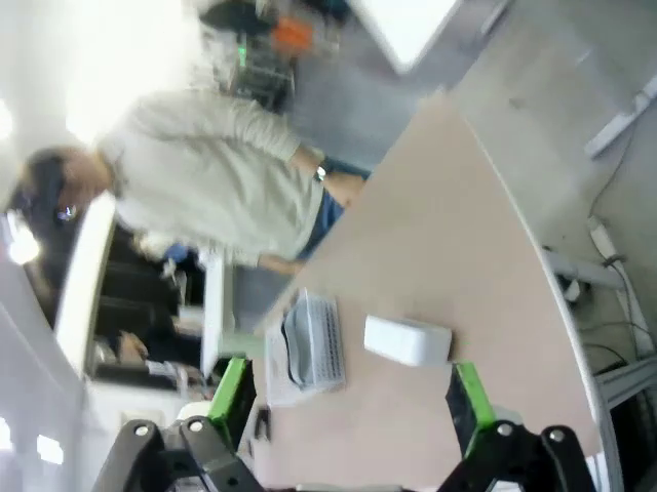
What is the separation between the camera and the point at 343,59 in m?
3.18

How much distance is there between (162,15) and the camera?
347.6 centimetres

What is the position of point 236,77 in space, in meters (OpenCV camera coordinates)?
(-1.154, -2.193, 4.158)

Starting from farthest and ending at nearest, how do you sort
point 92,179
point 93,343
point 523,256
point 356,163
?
point 93,343 → point 356,163 → point 92,179 → point 523,256

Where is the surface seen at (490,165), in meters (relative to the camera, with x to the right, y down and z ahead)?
(0.220, -0.120, 0.465)

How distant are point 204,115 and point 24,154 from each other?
18.615 feet

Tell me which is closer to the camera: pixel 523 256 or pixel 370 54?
pixel 523 256

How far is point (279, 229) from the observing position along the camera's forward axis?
1.02 metres

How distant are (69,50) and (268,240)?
182.98 inches

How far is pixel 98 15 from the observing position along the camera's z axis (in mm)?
3159

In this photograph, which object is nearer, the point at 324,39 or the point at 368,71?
the point at 368,71

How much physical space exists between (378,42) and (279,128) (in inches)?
87.35

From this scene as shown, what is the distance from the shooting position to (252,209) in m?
0.97

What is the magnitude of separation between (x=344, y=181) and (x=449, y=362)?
52.7cm

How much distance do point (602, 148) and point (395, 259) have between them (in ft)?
2.95

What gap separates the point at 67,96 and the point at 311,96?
3.42m

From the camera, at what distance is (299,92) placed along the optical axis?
429.9 cm

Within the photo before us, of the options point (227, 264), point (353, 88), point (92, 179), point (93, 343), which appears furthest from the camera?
point (93, 343)

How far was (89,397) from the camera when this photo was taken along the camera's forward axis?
4.51 m

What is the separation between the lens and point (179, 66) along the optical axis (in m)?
4.07

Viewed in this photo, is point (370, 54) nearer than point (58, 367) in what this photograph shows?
Yes

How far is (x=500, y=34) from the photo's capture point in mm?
1421

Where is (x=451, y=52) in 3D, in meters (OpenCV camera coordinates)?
(0.677, -1.115, 1.770)
